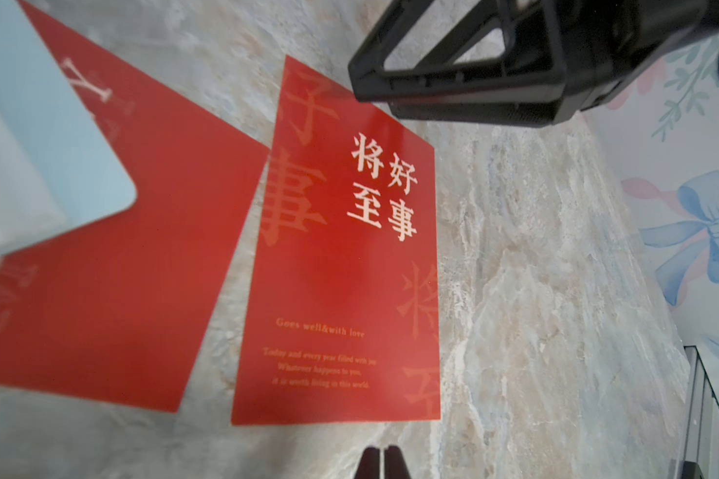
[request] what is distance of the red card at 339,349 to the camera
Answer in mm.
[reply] roughly 129 mm
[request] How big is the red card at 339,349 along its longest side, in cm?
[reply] roughly 14.5 cm
